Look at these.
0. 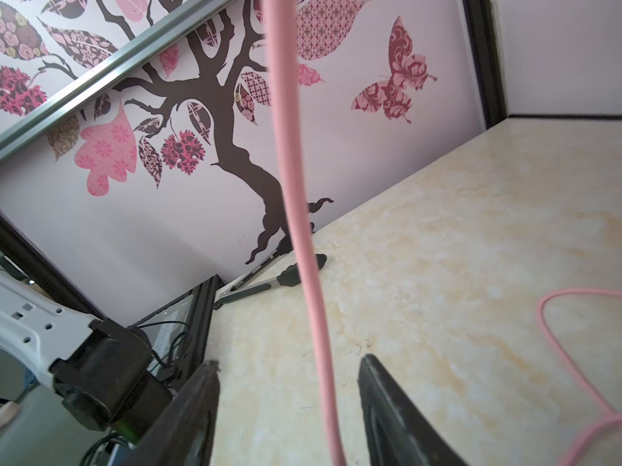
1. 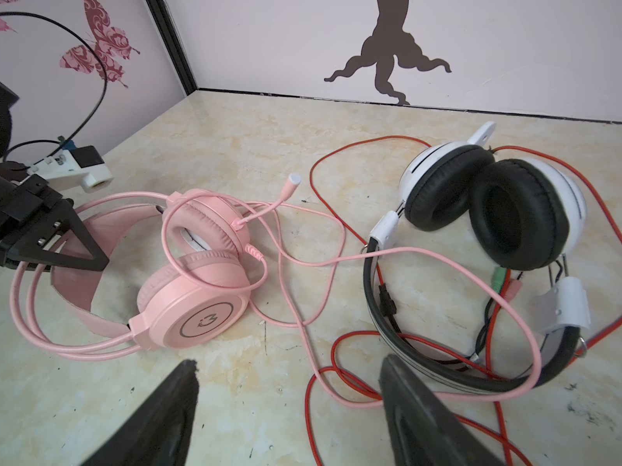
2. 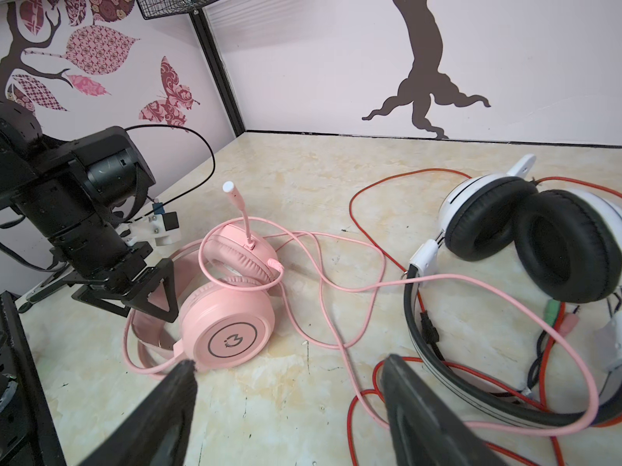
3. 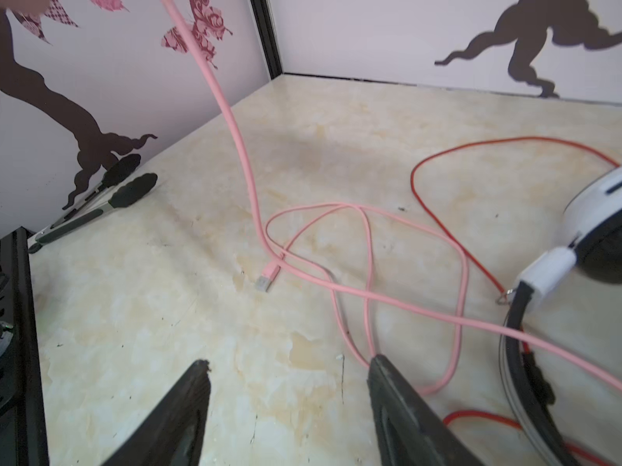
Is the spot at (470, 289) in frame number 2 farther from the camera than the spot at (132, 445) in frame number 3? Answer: yes
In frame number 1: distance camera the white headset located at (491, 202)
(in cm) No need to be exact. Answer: about 29cm
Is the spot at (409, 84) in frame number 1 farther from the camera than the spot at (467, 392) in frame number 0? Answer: yes
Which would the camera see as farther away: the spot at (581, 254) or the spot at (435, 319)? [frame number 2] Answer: the spot at (435, 319)
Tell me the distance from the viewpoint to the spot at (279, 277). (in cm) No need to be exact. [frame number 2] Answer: about 32cm
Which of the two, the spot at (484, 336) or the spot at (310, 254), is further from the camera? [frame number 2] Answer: the spot at (310, 254)
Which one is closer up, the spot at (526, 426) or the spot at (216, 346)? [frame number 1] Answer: the spot at (526, 426)
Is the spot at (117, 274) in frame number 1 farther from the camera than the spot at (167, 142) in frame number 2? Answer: no
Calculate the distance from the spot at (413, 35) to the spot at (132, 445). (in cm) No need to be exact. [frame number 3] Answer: about 65cm
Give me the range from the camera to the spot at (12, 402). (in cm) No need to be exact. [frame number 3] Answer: about 25cm
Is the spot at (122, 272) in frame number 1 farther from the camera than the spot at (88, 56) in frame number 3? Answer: no
